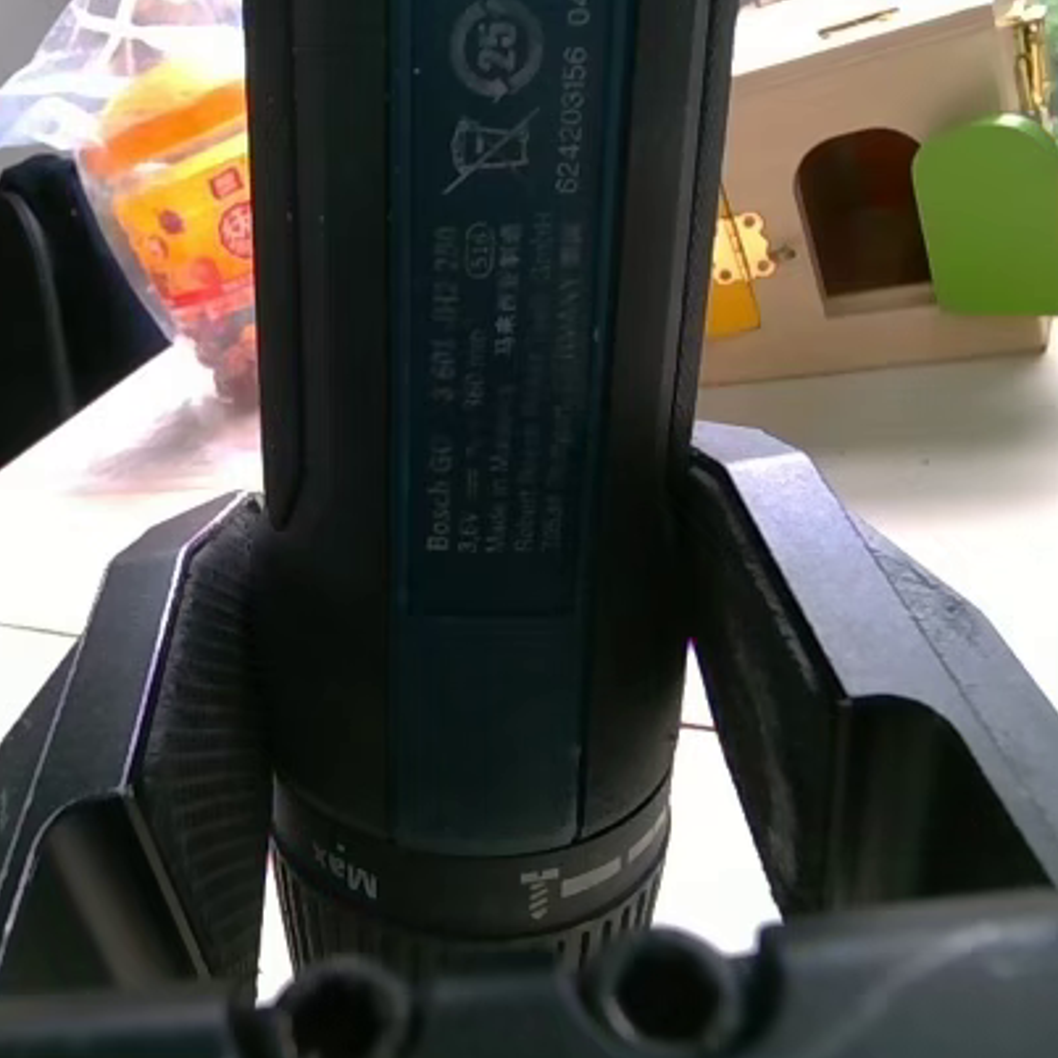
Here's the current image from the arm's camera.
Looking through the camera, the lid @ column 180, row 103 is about 51.5 cm away.
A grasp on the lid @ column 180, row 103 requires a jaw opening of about 4.0 cm.
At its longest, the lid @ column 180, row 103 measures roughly 7.7 cm.
